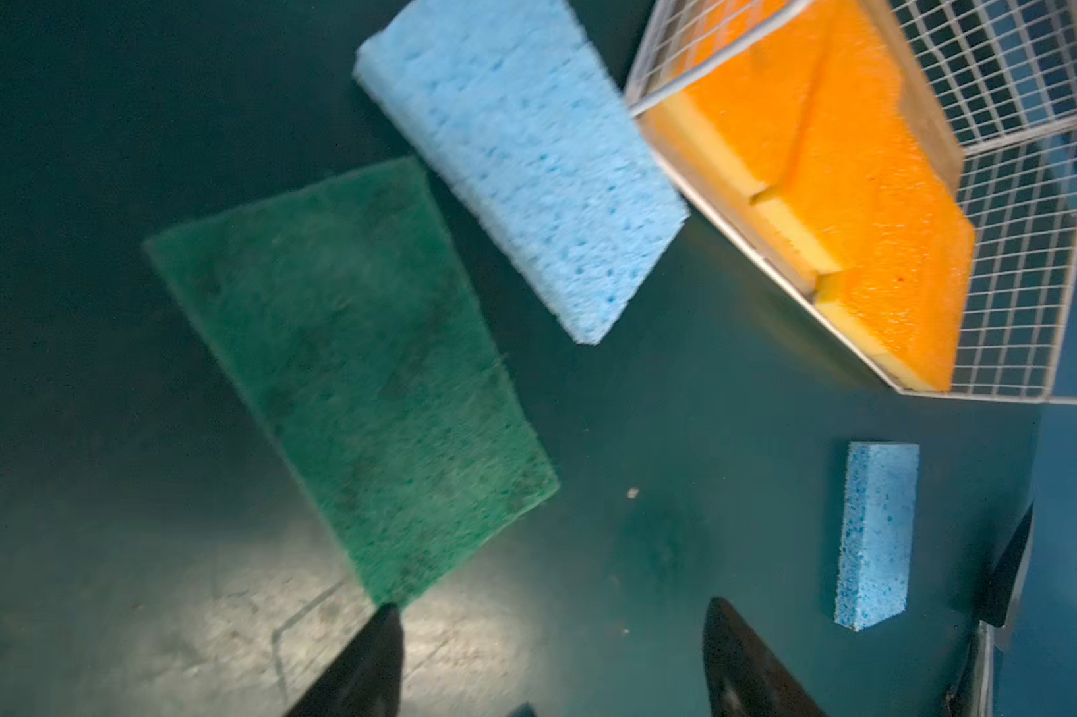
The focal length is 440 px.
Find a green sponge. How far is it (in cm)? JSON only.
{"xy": [321, 288], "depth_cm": 13.7}
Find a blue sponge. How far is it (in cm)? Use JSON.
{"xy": [484, 71], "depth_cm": 14.6}
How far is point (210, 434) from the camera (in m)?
0.13
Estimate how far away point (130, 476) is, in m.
0.12
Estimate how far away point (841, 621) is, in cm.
30.2
